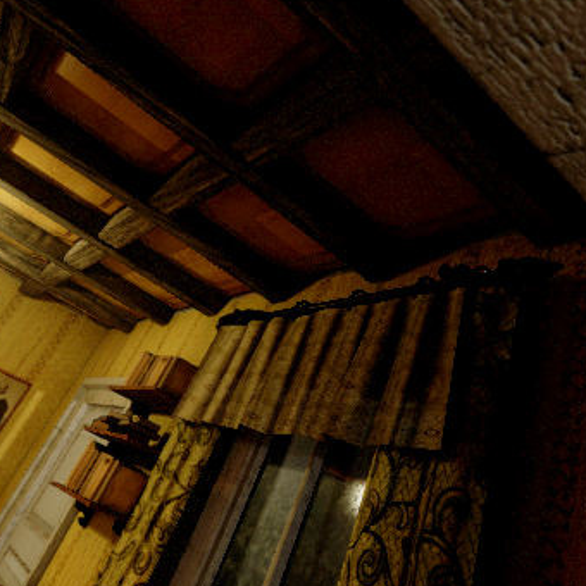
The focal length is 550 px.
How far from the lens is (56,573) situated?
3470mm

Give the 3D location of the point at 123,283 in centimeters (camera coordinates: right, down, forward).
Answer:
(-123, -11, 431)

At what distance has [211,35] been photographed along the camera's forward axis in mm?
1675

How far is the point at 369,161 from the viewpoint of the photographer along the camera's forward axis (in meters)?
1.91

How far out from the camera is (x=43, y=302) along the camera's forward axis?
566 cm

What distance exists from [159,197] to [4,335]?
356 cm

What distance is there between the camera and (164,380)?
311 centimetres

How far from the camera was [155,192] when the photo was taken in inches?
104

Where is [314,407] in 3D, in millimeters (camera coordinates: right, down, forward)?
(82, 355, 1899)

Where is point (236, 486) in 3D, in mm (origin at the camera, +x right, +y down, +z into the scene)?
(-208, 763, 2488)

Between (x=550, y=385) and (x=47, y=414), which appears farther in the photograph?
(x=47, y=414)

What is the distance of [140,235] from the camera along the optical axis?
3.10 meters

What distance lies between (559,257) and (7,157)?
115 inches

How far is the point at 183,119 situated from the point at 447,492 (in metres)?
1.43

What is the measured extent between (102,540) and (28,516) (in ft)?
5.73

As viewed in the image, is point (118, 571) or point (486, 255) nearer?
point (486, 255)

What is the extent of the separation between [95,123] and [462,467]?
205 centimetres

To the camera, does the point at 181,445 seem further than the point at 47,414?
No

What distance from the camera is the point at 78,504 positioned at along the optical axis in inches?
137

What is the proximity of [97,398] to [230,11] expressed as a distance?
385cm

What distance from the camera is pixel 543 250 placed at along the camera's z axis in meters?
1.72

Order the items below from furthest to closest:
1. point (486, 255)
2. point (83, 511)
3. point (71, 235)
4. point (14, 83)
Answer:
point (71, 235) → point (83, 511) → point (14, 83) → point (486, 255)

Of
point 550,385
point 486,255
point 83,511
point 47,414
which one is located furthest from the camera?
point 47,414
